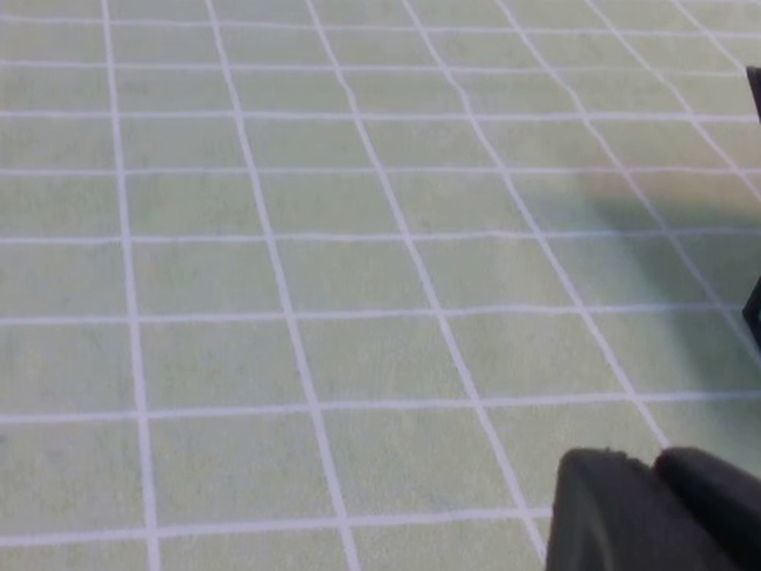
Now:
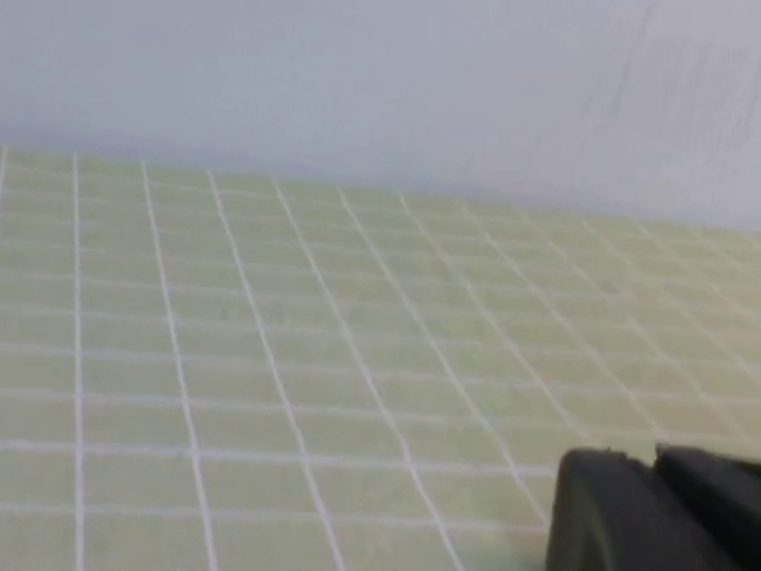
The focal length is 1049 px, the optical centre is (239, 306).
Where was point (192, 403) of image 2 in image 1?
[233, 67]
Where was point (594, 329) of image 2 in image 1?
out of view
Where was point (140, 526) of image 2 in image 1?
[185, 186]
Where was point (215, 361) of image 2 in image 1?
[255, 24]
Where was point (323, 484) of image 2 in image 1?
[377, 140]
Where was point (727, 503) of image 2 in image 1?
on the gripper
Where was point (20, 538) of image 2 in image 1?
[60, 201]
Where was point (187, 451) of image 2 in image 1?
[230, 114]
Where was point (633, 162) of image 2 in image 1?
out of view
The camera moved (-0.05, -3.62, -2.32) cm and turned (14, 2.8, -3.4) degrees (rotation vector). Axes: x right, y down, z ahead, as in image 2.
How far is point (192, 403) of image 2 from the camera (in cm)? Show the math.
Same point in image 1: (233, 67)
Lens distortion: small
Without the rotation = (233, 67) rotated by (-14, -2.8, 3.4) degrees = (189, 326)
Parallax in y = 326 - 403 = -77 px
Pixels from centre = 326 - 306 = 20 px
Depth = (focal length * move down - pixels from centre * move ahead) / parallax = (1049 * (-3.62) - 20 * (-2.32)) / (-77) = (-3797.38 - (-46.4)) / (-77) = -3750.98 / (-77) = 48.7 cm
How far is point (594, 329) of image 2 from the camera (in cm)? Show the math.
Same point in image 1: out of view, so can't triangulate
Depth: about 63.4 cm
